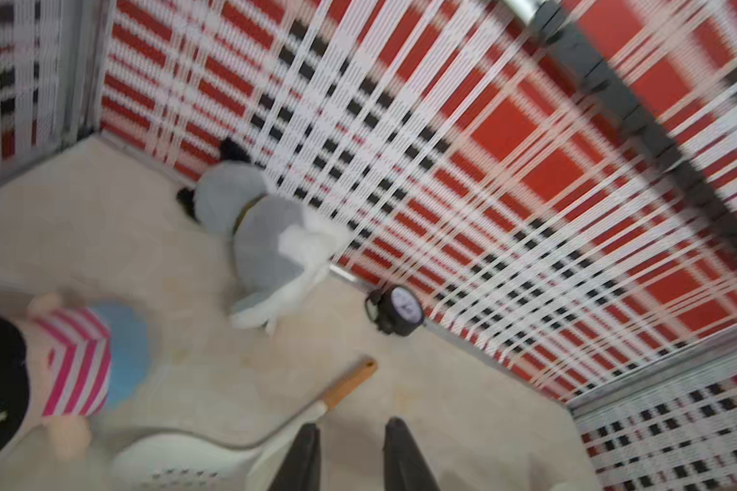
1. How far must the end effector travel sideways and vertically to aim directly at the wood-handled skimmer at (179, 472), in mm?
left 157 and down 212
